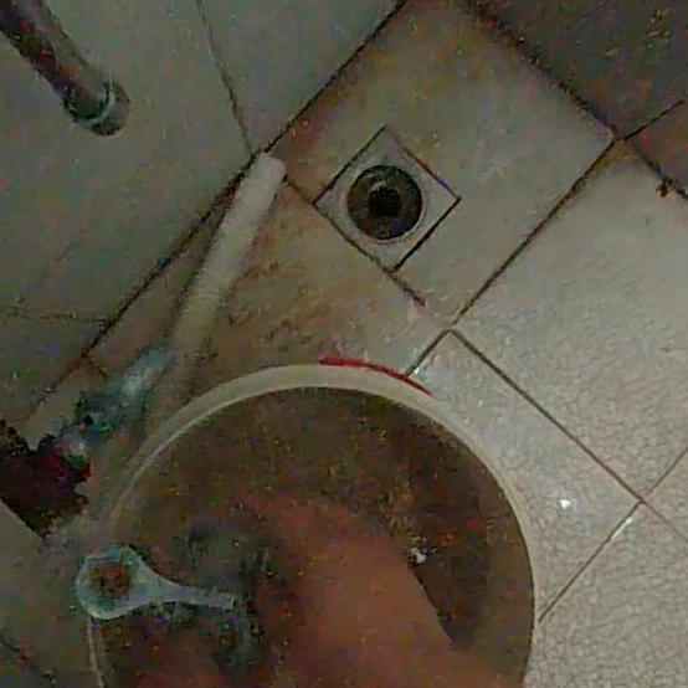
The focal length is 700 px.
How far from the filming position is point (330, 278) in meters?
0.676

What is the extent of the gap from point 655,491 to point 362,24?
1.737ft

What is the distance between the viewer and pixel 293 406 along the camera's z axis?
0.398m

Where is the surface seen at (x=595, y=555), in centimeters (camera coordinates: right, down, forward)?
(24.8, 20.9, 69.3)

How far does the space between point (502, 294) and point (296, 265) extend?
0.684ft

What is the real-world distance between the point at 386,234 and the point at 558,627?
1.390ft

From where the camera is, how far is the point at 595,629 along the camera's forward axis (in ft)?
2.262

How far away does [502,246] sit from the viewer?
0.698 meters

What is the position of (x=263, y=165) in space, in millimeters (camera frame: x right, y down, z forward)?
(-74, -165, 650)

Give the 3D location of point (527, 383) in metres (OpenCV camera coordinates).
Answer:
(0.180, 0.039, 0.692)

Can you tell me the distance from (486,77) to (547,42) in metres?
0.062

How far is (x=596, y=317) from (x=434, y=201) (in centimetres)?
19.8

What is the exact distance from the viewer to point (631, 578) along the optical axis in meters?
0.693

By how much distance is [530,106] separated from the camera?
67.9 cm

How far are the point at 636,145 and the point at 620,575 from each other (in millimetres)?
419

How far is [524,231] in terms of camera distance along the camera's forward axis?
698 millimetres

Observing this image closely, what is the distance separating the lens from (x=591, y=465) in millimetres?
686

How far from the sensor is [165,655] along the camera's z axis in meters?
0.327
